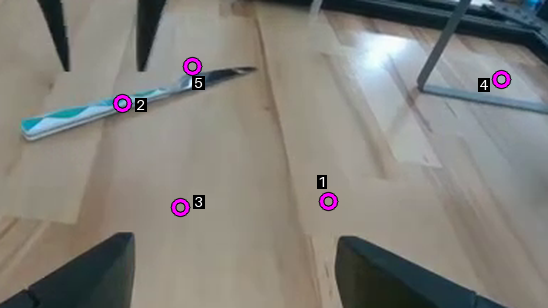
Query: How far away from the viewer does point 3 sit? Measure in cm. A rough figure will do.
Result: 29 centimeters.
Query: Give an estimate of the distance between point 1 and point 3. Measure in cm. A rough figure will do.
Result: 10 centimeters.
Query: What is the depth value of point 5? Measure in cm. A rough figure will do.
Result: 43 centimeters.
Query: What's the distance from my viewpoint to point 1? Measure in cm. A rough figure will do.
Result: 33 centimeters.
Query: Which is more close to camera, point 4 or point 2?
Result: Point 2.
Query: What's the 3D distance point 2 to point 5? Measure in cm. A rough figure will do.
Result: 10 centimeters.
